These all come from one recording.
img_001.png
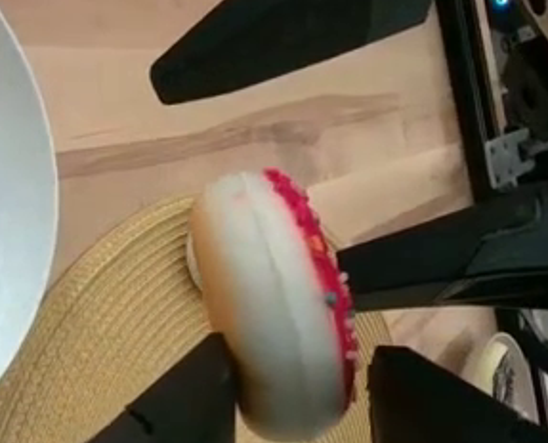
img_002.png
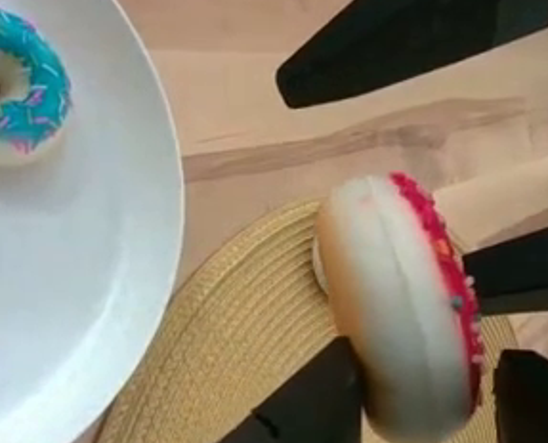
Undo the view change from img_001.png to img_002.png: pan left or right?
right

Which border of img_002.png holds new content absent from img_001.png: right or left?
left

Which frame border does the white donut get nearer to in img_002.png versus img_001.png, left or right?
right

